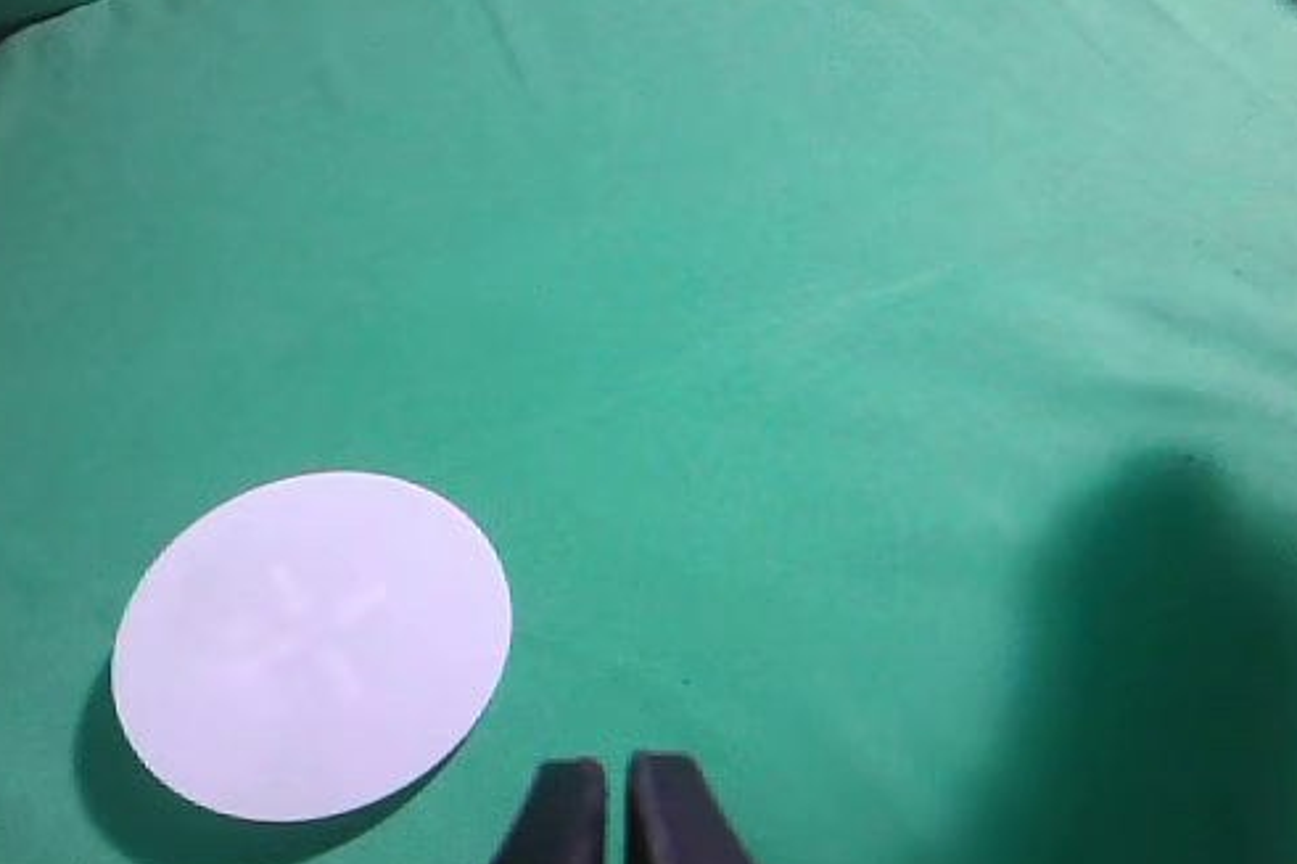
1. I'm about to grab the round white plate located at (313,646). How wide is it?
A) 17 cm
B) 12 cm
B) 12 cm
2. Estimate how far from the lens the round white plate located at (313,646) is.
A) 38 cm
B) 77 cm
A) 38 cm
